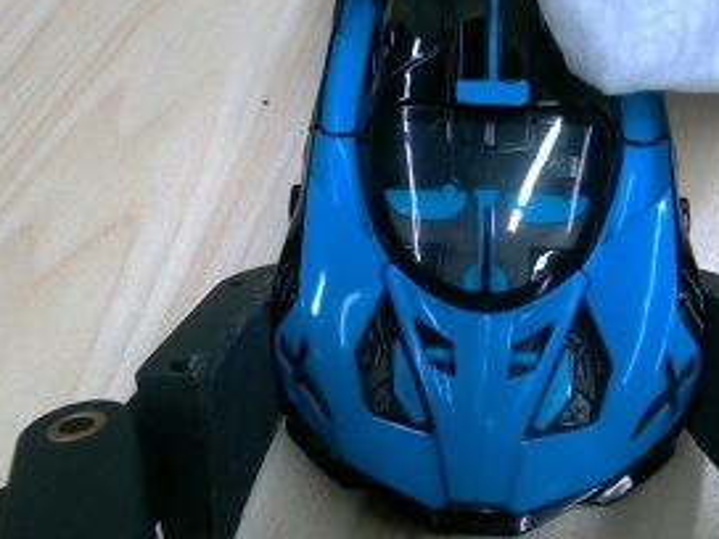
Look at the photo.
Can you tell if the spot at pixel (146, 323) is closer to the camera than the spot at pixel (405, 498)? No.
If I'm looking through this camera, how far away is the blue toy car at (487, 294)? 8.0 cm.
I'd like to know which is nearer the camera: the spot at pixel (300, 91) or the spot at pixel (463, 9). The spot at pixel (463, 9).
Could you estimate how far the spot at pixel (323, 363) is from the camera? 8.1 cm.
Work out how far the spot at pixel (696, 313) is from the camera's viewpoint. 7.6 cm.
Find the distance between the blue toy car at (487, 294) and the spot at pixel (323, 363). 2.5 cm.
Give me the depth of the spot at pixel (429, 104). 8.8 cm.
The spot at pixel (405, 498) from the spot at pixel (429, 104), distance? 5.8 cm.
